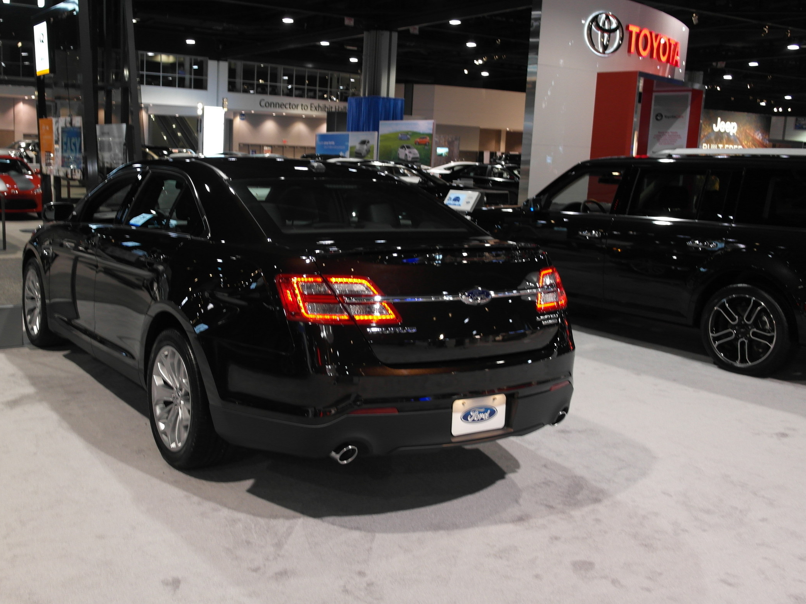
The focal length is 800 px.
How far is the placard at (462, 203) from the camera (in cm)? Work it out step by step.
Opposite edges: (443, 200), (478, 200)
Physical size: about 36.5 cm
Size in the image = 478 - 443 = 35 px
Distance = focal length * physical size / size in the image = 800 * 36.5 / 35 = 834.3 cm
